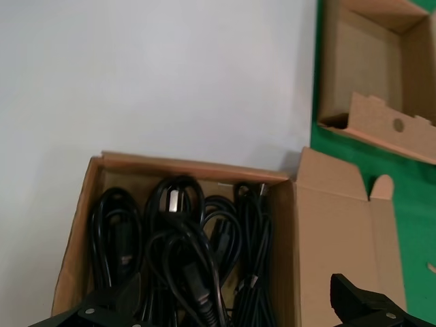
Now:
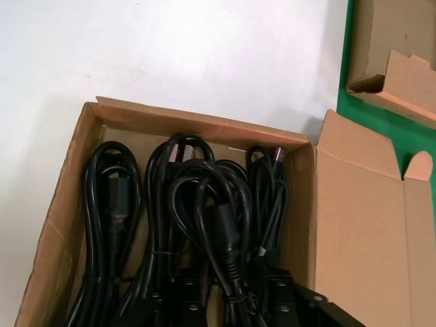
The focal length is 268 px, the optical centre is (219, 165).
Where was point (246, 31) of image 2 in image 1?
[228, 76]
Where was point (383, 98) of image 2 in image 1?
[349, 132]
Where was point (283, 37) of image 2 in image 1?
[260, 80]
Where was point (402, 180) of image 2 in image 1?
[369, 200]
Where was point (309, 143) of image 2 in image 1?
[289, 180]
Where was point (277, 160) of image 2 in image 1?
[261, 194]
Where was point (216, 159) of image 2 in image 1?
[206, 196]
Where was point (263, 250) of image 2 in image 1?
[256, 277]
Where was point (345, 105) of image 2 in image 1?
[317, 137]
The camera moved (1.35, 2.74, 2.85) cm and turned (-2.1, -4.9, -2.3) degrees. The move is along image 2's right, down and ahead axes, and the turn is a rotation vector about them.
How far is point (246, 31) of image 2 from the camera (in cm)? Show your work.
Same point in image 1: (228, 76)
Lens distortion: small
Without the rotation = (228, 76) rotated by (2.1, 4.9, 2.3) degrees = (255, 65)
Shift in y = 65 − 31 = 34 px
Pixels from centre = 65 − 165 = -100 px
Depth = (focal length × move down − pixels from centre × move ahead) ÷ shift = (268 × 2.74 − (-100) × 2.85) ÷ 34 = (734.32 − (-285)) ÷ 34 = 1019.32 ÷ 34 = 30.0 cm
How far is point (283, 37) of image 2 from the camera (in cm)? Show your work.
Same point in image 1: (260, 80)
Lens distortion: small
Without the rotation = (260, 80) rotated by (2.1, 4.9, 2.3) degrees = (288, 70)
Shift in y = 70 − 37 = 33 px
Pixels from centre = 70 − 165 = -95 px
Depth = (focal length × move down − pixels from centre × move ahead) ÷ shift = (268 × 2.74 − (-95) × 2.85) ÷ 33 = (734.32 − (-270.75)) ÷ 33 = 1005.07 ÷ 33 = 30.5 cm
